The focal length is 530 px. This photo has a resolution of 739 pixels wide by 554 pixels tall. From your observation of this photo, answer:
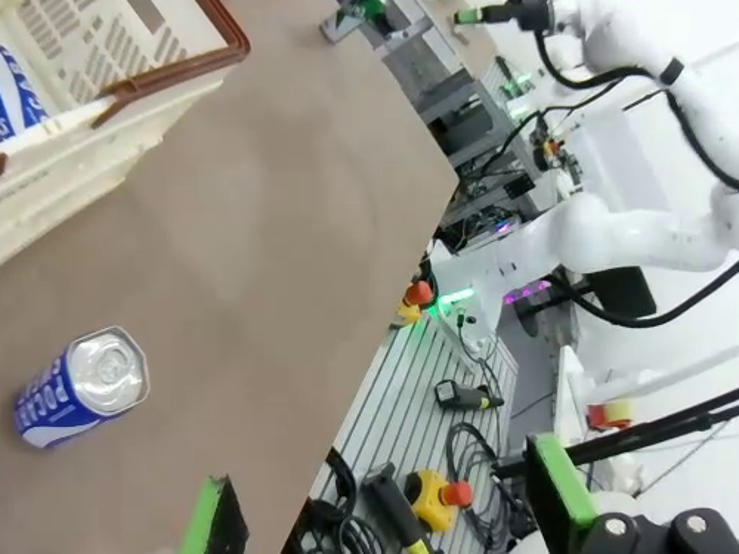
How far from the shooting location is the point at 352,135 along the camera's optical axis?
36.31 inches

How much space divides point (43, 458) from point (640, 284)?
3563 mm

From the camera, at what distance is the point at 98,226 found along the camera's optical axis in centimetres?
44.7

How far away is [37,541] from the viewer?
0.969 feet

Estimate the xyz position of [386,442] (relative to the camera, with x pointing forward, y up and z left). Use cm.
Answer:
(84.8, -27.2, -2.8)

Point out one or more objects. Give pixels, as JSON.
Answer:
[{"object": "basket", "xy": [167, 65]}]

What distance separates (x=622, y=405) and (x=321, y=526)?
3.203ft

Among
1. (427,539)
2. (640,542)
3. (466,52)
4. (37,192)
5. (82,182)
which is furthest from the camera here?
(466,52)

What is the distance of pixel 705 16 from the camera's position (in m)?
3.596

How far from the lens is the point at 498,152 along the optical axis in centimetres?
318.0

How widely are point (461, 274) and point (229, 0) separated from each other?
28.24 inches

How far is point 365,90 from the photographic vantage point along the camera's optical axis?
3.442 feet

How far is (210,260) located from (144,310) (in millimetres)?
108

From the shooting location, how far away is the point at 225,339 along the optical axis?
0.520 meters

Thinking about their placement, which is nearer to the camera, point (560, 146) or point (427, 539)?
point (427, 539)

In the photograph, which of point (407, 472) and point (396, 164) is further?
point (396, 164)

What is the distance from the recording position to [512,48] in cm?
412.9

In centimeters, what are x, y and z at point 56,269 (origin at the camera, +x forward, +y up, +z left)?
(39.8, 1.1, 26.3)
